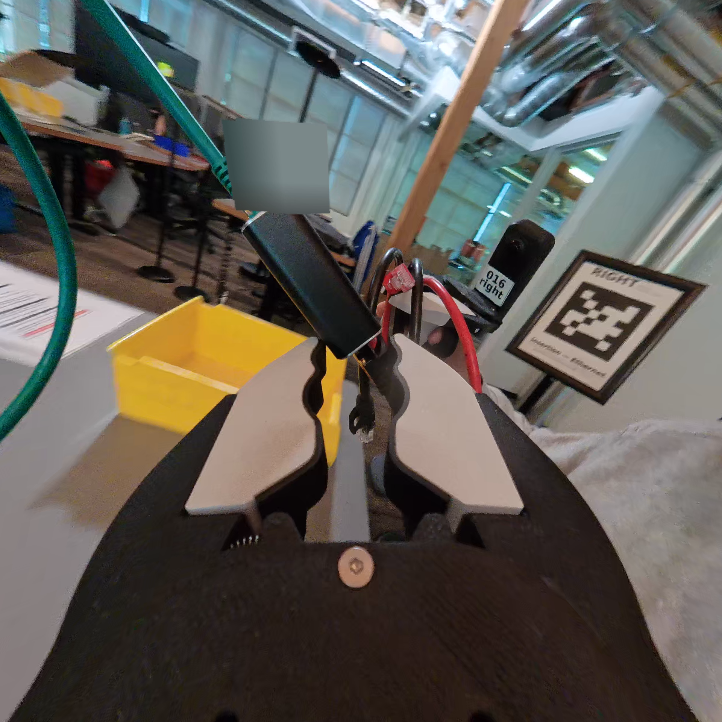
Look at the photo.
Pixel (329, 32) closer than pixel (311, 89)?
No
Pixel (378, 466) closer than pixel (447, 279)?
No
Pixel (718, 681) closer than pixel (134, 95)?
Yes
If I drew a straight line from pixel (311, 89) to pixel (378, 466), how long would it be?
It comes to 325 centimetres.
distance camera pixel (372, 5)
320 centimetres, roughly.
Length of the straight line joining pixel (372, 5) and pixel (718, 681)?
I'd say 497 centimetres.
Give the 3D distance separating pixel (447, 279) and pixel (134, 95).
Best guess: 621 centimetres.
